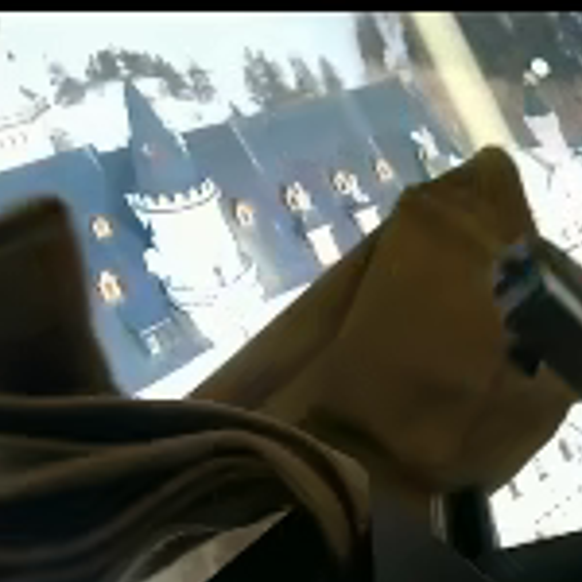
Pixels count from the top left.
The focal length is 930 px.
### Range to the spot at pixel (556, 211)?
Somewhere near 663mm.

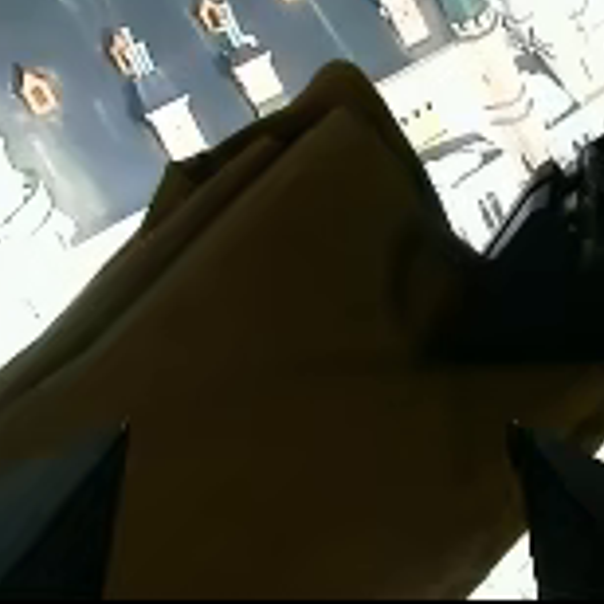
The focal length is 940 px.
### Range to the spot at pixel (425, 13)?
Somewhere near 405mm.

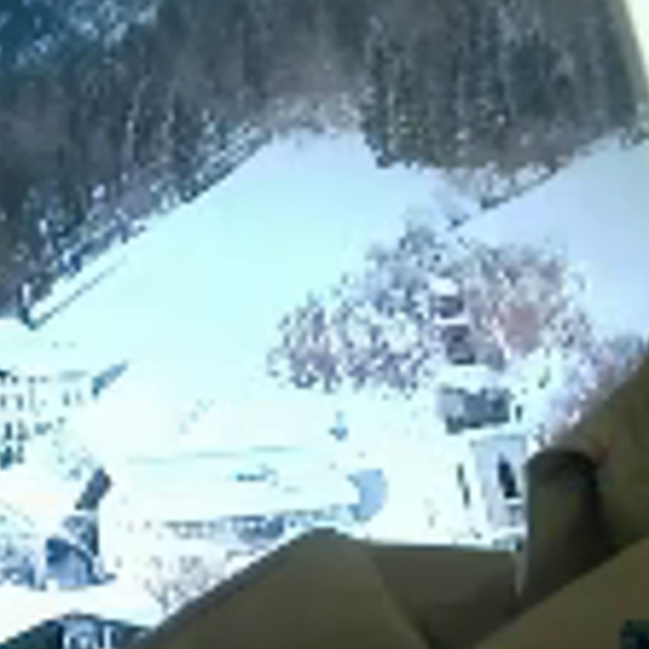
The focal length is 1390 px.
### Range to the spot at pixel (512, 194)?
Somewhere near 518mm.

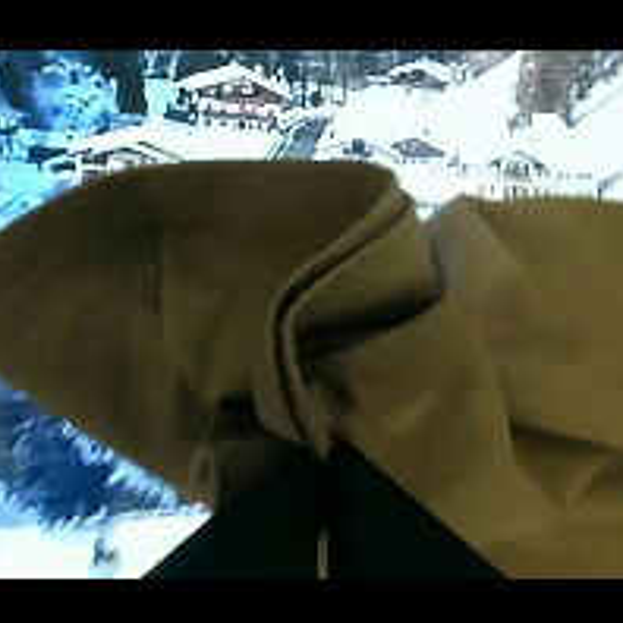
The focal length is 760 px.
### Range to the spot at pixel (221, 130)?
Somewhere near 252mm.

